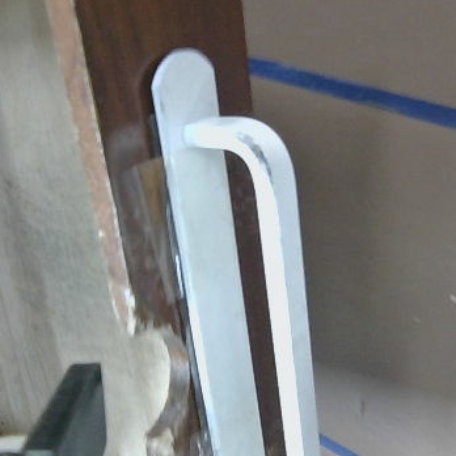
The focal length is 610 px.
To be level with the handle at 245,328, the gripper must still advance 3.9cm.
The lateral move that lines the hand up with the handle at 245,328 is 1.1cm to the left.
